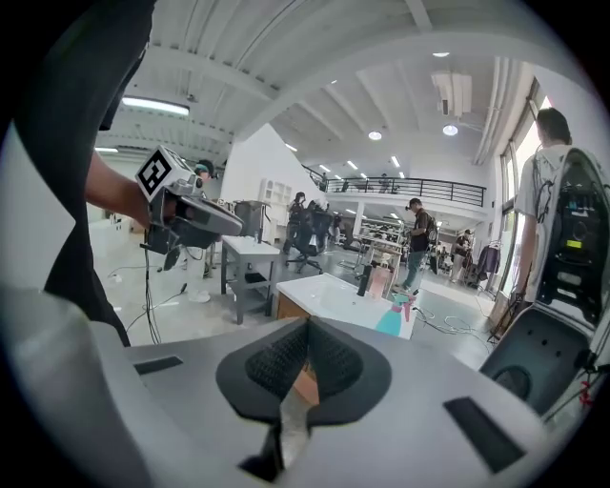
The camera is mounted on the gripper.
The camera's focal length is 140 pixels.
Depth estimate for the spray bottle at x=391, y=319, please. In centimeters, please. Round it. 38 centimeters
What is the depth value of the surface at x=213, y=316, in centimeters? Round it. 134 centimeters
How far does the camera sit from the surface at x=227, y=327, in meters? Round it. 1.26 meters
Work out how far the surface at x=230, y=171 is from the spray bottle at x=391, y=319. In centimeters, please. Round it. 373 centimeters
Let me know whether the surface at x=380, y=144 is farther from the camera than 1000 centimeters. no
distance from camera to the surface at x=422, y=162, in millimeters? 4774 millimeters
